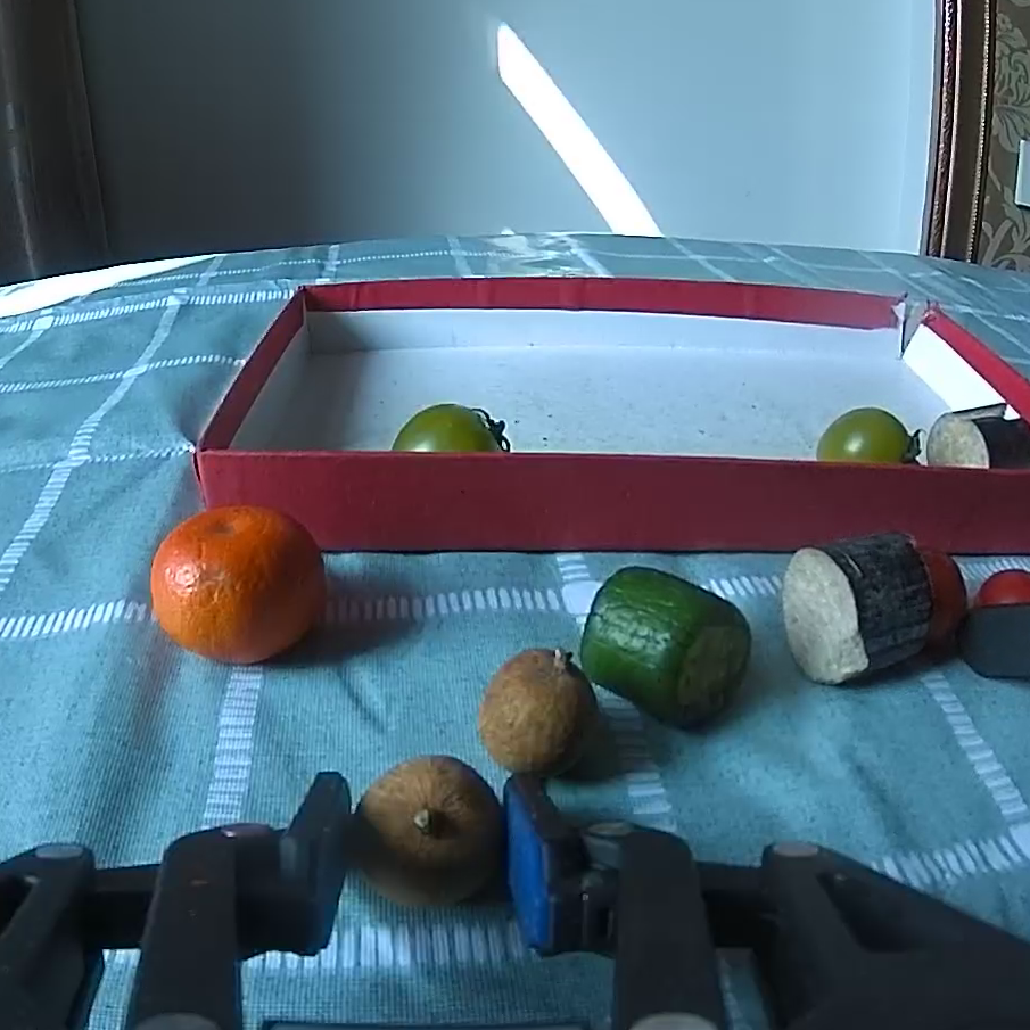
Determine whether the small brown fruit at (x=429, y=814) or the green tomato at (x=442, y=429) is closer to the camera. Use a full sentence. Depth-wise, of the small brown fruit at (x=429, y=814) and the green tomato at (x=442, y=429), the nearer is the small brown fruit.
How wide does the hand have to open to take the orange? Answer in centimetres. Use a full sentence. The real-world width of the orange is close to 4.4 centimetres.
